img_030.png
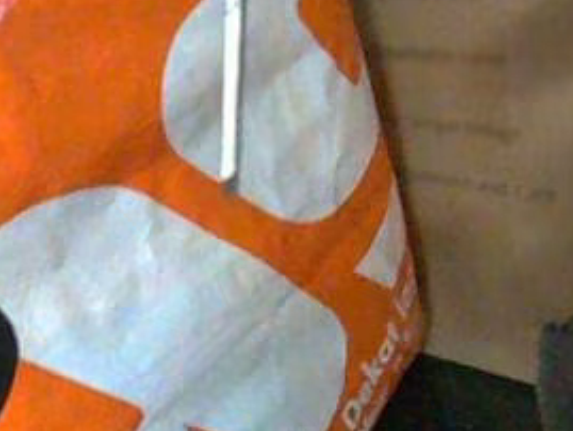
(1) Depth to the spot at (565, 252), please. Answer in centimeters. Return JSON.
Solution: {"value_cm": 43.3}
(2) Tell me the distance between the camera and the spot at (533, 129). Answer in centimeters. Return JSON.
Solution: {"value_cm": 41.0}
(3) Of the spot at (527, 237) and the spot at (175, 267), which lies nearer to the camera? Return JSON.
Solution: {"value": "spot at (175, 267)"}
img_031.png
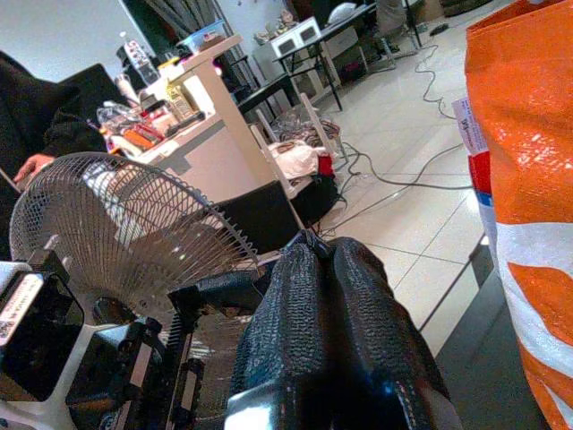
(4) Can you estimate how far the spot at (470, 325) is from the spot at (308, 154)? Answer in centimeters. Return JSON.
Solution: {"value_cm": 113.5}
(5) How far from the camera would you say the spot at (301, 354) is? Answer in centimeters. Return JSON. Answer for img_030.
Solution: {"value_cm": 36.3}
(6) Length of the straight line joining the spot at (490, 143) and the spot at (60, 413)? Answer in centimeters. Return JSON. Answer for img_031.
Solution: {"value_cm": 26.3}
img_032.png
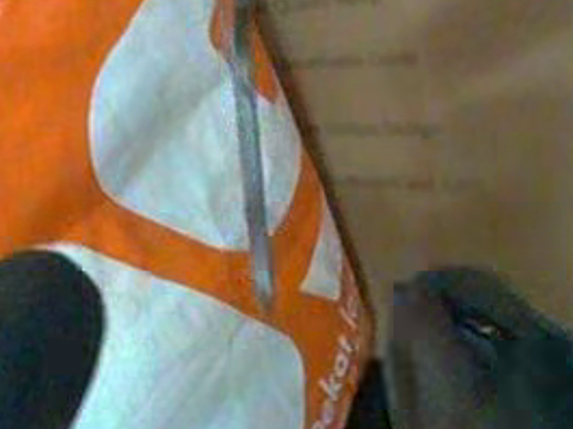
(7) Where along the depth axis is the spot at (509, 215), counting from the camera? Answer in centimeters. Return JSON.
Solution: {"value_cm": 43.5}
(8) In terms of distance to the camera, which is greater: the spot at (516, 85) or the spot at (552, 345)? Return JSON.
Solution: {"value": "spot at (516, 85)"}
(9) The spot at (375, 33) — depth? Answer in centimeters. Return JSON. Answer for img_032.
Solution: {"value_cm": 40.7}
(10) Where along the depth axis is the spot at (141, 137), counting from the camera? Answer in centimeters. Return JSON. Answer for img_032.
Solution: {"value_cm": 29.7}
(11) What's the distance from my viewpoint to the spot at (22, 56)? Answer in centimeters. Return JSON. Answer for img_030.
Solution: {"value_cm": 25.0}
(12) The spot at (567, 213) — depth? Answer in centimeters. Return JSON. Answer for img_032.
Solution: {"value_cm": 42.5}
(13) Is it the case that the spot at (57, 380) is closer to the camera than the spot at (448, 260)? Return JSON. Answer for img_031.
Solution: {"value": true}
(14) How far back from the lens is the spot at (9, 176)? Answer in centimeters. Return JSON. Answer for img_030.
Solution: {"value_cm": 25.3}
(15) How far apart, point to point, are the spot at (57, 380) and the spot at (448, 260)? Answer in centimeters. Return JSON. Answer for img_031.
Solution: {"value_cm": 104.7}
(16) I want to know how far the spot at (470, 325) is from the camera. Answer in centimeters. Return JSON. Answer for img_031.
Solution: {"value_cm": 43.6}
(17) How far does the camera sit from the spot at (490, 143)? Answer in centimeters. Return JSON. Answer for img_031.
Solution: {"value_cm": 22.0}
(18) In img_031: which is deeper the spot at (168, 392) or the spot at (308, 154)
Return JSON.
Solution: {"value": "spot at (308, 154)"}
